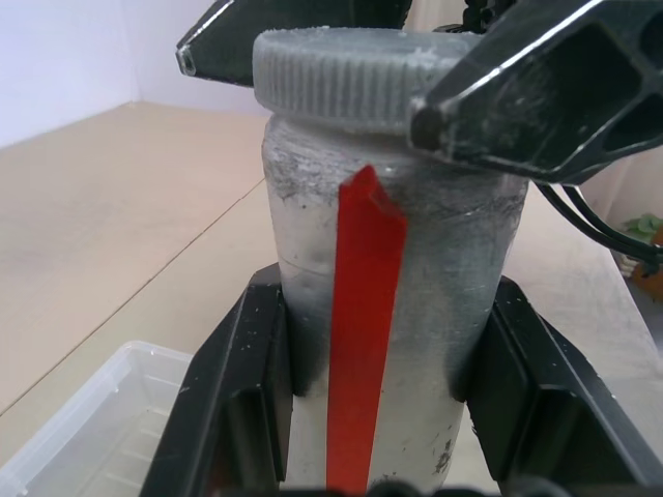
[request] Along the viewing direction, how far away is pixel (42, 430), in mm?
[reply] around 147 mm
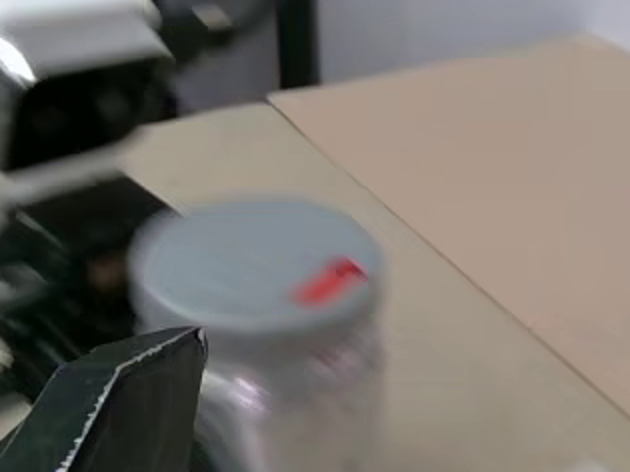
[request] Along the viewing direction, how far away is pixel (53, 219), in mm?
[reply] around 219 mm
